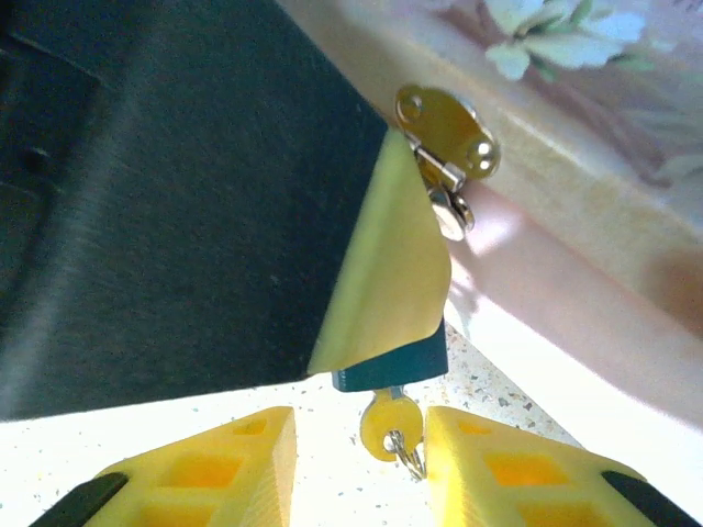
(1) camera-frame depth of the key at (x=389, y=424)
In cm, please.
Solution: 9.9 cm
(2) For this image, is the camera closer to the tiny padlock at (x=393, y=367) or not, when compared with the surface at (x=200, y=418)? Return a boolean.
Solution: true
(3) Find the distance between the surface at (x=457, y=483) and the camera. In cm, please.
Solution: 6.7 cm
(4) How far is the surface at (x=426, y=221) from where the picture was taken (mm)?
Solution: 71 mm
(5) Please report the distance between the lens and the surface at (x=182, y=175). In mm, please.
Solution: 48 mm
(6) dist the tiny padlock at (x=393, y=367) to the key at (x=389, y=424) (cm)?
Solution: 2.2 cm
